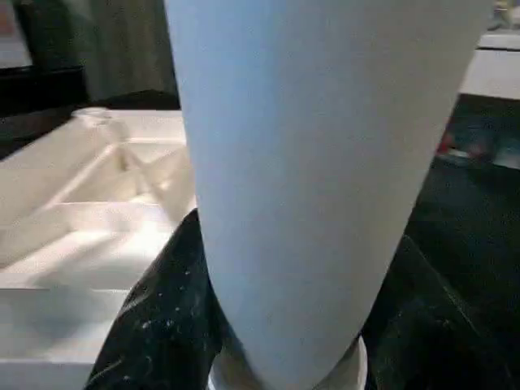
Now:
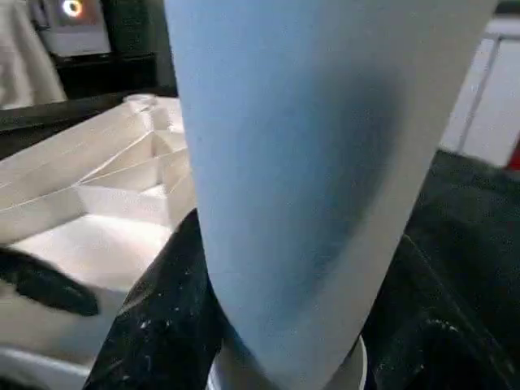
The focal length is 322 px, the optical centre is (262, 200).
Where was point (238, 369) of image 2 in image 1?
on the gripper
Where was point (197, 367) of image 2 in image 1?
on the gripper
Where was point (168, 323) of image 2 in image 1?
on the gripper
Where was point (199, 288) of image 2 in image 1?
on the gripper
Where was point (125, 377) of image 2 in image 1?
on the gripper
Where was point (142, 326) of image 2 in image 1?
on the gripper
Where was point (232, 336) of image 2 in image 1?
on the gripper
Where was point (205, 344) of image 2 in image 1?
on the gripper
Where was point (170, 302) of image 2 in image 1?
on the gripper
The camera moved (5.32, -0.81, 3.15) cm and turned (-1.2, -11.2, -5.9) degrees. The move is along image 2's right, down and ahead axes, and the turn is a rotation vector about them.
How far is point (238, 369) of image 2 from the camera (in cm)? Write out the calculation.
In image 1: it moves with the camera, so can't triangulate
Depth by eye ≈ 8.1 cm
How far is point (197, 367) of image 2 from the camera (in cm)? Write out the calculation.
In image 1: it moves with the camera, so can't triangulate
Depth by eye ≈ 6.5 cm
